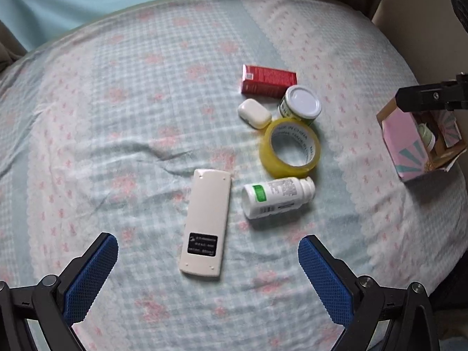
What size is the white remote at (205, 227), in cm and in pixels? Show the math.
True span ≈ 15.4 cm
Edges: (198, 275), (215, 170)
Span in the image = √((215 − 198)² + (275 − 170)²) = 106 px
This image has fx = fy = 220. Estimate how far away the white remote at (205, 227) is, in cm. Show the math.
Distance from the camera = focal length × true span / span in the image = 220 × 15.4 / 106 = 32.0 cm
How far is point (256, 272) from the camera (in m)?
0.285
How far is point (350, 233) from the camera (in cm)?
29.9
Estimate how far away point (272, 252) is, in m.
0.294
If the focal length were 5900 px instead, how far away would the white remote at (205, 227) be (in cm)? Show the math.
Distance from the camera = focal length × true span / span in the image = 5900 × 15.4 / 106 = 857.2 cm
